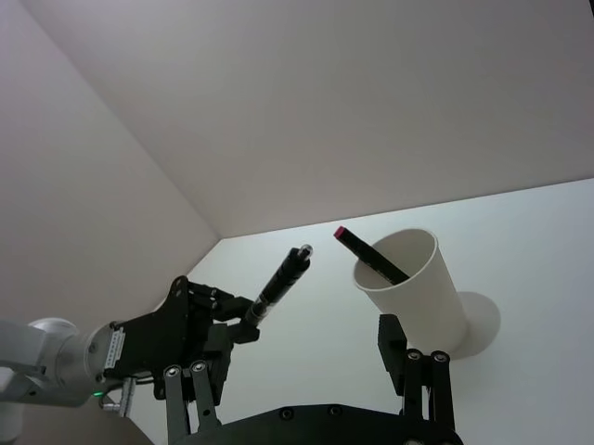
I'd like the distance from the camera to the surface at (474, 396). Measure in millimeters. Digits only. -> 375
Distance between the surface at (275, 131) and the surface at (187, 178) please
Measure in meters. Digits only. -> 0.335
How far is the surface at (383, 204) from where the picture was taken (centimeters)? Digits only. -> 72.6
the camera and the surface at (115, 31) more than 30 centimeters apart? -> yes
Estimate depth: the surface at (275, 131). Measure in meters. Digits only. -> 0.723
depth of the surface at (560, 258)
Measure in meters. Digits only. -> 0.447
